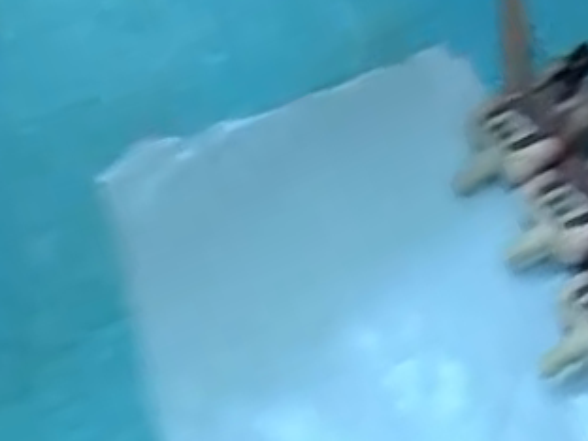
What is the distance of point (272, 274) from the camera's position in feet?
1.127

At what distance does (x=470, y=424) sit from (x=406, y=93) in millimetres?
119

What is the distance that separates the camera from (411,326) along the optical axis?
0.324 meters

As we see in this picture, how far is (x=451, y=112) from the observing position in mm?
367

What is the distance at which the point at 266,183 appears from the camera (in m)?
0.366

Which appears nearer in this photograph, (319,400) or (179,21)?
(319,400)

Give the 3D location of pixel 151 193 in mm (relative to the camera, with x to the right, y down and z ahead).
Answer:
(-42, -8, 368)

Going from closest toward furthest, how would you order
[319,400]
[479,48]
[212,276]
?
[319,400], [212,276], [479,48]

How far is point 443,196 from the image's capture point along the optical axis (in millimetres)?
347

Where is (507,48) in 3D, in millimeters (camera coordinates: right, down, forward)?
(69, -56, 378)

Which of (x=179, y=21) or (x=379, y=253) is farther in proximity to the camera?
(x=179, y=21)

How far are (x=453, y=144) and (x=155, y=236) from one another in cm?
9.3

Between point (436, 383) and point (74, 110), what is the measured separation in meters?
0.155

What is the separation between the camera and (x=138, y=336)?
0.338 m

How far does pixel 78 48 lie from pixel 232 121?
0.063 meters

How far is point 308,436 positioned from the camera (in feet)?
1.012

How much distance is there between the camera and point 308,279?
33.9cm

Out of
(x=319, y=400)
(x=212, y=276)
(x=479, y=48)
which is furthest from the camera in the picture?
(x=479, y=48)

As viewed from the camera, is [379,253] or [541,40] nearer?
[379,253]

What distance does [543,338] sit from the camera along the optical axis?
1.025ft

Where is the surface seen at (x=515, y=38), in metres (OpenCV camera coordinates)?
(0.072, -0.060, 0.381)

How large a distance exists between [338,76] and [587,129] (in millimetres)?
89

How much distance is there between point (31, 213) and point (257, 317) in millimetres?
81
